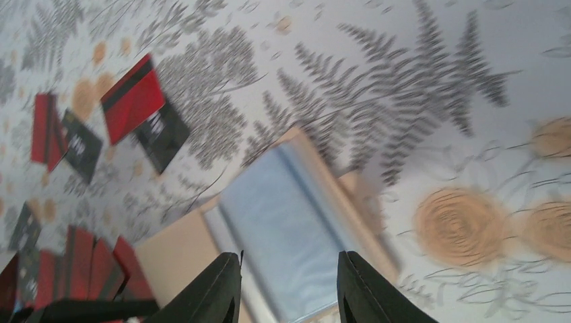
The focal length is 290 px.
Which side of the red VIP card at <48, 138> is the inner side, facing the black card at <163, 132>, in the image, left or right? right
If a laser pointer held at the black card at <163, 132> put its dot on the red VIP card at <48, 138>, in which direction across the image was it shining, right or left? left
